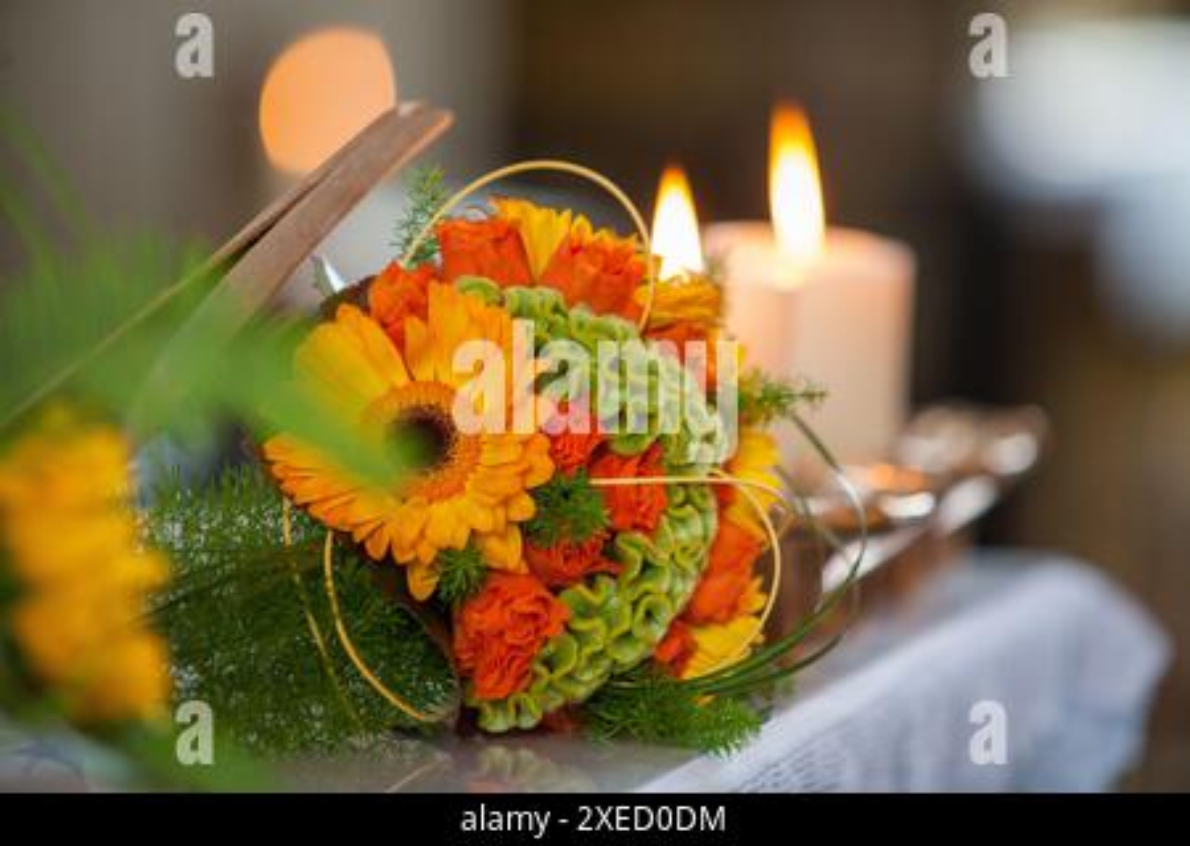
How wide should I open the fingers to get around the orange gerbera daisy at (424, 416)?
~0.082m
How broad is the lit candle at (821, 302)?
~0.082m
